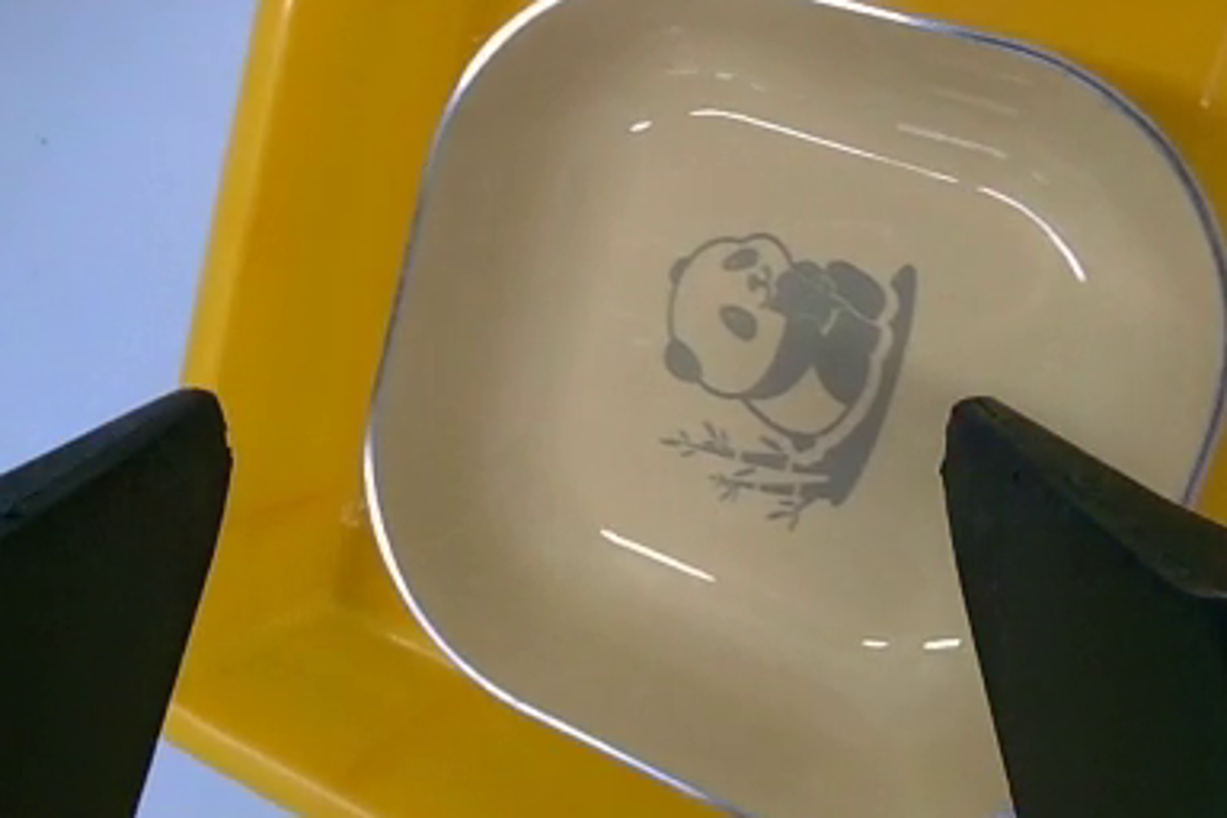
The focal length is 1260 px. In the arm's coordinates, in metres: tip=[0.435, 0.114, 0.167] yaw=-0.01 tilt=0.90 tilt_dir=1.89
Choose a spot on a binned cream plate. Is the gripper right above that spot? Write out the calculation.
Binned cream plate: at (746, 222)
Spot straight below the gripper: (812, 340)
Gap right in the picture: about -0.012 m
Gap up in the picture: about 0.023 m
Picture right, in the arm's axes = (cos(yaw), sin(yaw)) = (cos(-0.01), sin(-0.01)) = (1.000, -0.010)
Picture up, in the arm's axes = (-sin(yaw), cos(yaw)) = (0.010, 1.000)
Move = gap right * picture right + gap up * picture up = -0.012 * (1.000, -0.010) + 0.023 * (0.010, 1.000) = (-0.012, 0.023) m
Goal = tip + move = (0.435, 0.114) + (-0.012, 0.023) = (0.423, 0.137) m
Length of the move = sqrt((-0.012)^2 + 0.023^2) = 0.026 m
Lined up (within 0.02 m)? 0.026 >= 0.02, so no
